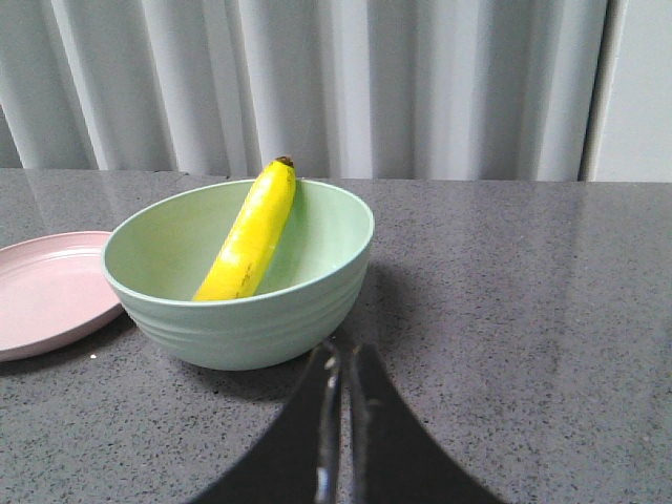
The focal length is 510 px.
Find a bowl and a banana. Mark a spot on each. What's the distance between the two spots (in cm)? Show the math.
Bowl: at (160, 252), depth ~ 42.6 cm
Banana: at (242, 263), depth ~ 41.2 cm
Gap across the image ~ 7.0 cm
Depth gap = 42.6 - 41.2 = 1.4 cm
Straight-line distance = sqrt(gap across the image**2 + depth gap**2) = sqrt(7.0**2 + 1.4**2) = 7.1 cm
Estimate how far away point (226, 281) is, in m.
0.403
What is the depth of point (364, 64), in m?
0.658
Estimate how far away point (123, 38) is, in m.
0.731
